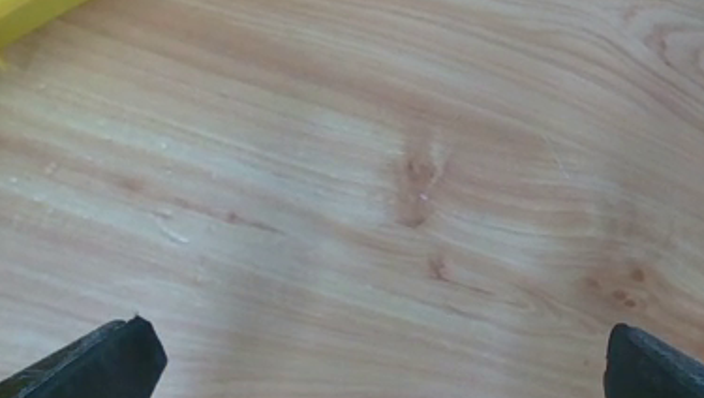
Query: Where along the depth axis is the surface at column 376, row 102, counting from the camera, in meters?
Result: The depth is 0.304 m.
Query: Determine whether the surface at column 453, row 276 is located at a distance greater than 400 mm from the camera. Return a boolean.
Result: False
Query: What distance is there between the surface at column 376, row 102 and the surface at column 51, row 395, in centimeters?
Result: roughly 21.2 cm
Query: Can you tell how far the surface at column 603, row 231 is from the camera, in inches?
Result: Its depth is about 12.0 in.
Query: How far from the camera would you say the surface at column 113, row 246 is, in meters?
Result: About 0.286 m from the camera.
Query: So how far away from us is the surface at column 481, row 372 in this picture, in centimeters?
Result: Roughly 29.3 cm from the viewpoint.
